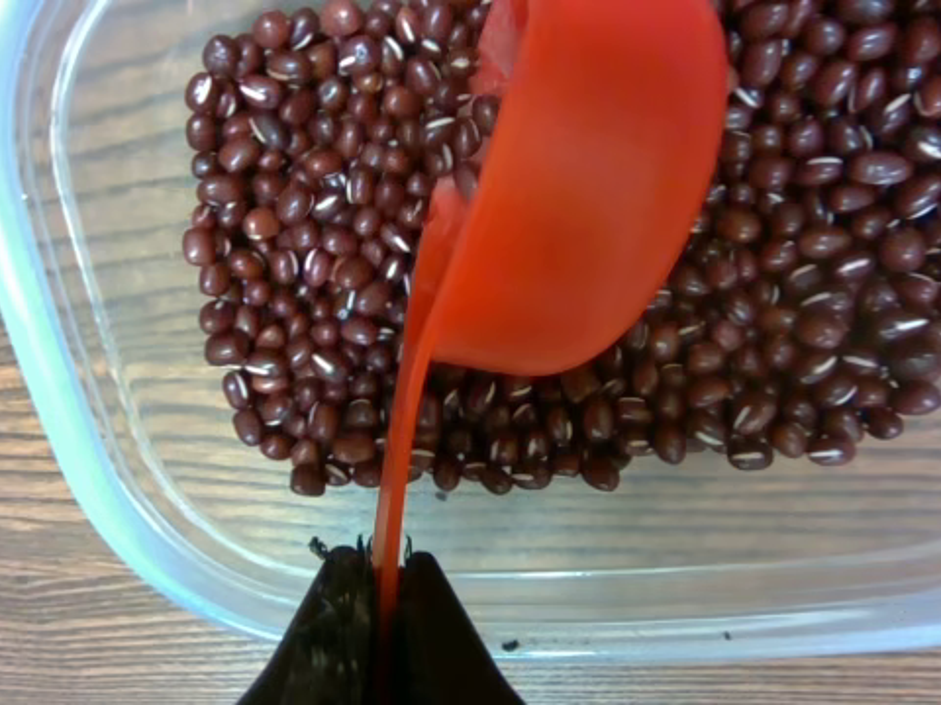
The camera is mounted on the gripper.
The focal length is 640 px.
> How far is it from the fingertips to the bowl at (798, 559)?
5in
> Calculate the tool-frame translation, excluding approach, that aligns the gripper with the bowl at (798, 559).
4in to the right, then 2in down
